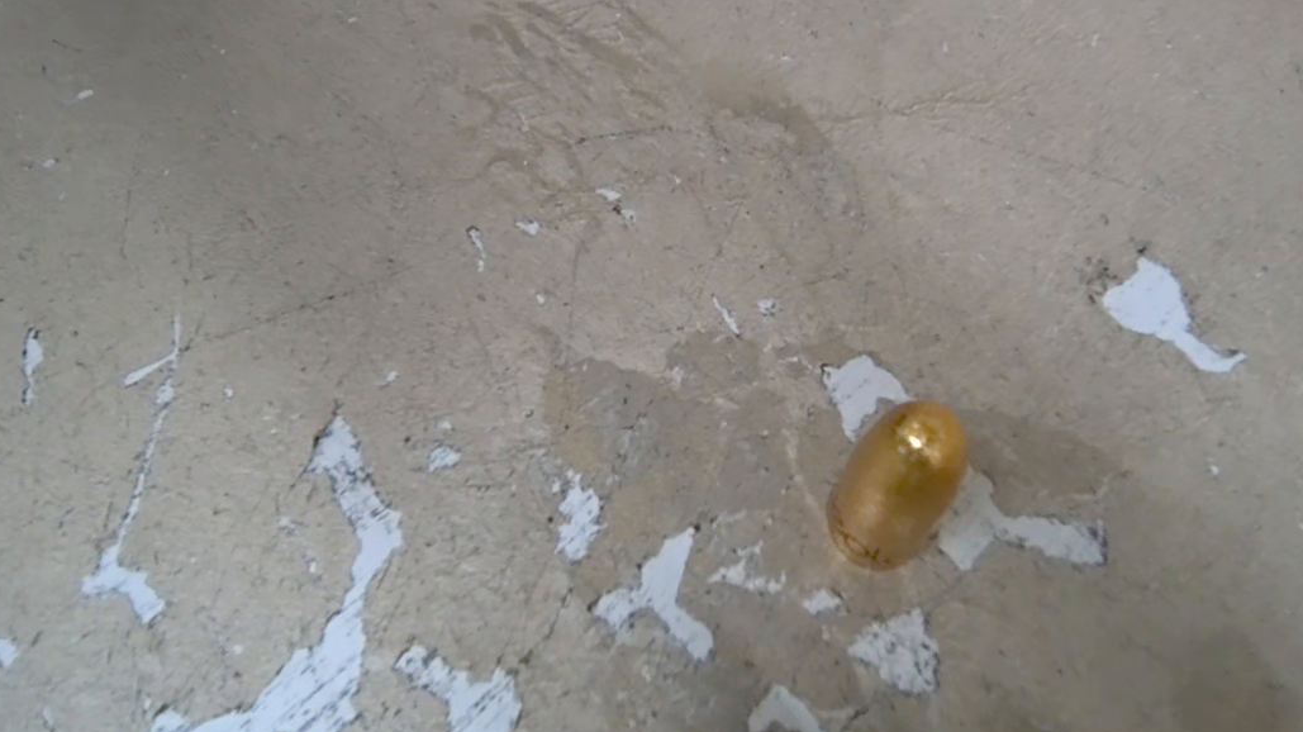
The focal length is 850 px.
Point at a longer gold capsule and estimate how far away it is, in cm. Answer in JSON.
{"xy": [907, 467], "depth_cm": 13.7}
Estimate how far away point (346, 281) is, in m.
0.186
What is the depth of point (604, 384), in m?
0.177
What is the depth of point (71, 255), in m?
0.185
